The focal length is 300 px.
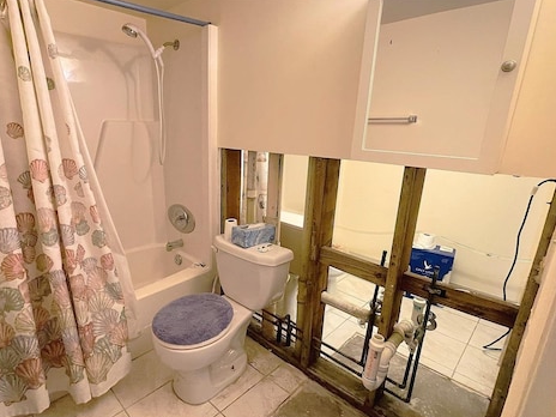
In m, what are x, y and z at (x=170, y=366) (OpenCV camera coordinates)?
(-0.51, 0.74, 1.34)

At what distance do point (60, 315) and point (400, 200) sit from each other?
151cm

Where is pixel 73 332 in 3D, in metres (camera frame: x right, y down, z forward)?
(-0.89, 0.54, 1.18)

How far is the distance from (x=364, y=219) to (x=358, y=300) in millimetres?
565

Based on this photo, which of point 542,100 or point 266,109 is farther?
point 266,109

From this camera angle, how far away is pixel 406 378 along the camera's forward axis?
1530 millimetres

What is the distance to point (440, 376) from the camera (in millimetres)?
1732

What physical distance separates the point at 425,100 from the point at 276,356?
1.59 metres

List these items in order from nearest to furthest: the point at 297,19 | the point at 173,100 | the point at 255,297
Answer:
the point at 297,19 < the point at 255,297 < the point at 173,100

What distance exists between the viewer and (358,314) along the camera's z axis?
60.0 inches

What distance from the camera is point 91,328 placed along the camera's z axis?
1.24 meters

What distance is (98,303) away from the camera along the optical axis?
1261 millimetres

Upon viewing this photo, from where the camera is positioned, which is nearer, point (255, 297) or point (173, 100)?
point (255, 297)

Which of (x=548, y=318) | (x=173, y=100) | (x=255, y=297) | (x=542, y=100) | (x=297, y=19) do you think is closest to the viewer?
(x=548, y=318)

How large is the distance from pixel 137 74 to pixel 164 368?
2007 millimetres

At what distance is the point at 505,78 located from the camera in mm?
960

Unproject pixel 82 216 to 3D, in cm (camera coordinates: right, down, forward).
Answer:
(-84, 3, 118)

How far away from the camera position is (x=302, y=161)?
192 centimetres

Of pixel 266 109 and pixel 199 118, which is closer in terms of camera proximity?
pixel 266 109

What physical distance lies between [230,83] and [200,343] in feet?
4.47

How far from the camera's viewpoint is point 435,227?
2306mm

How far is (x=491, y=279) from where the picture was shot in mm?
2219

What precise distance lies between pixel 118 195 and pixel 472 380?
8.18ft
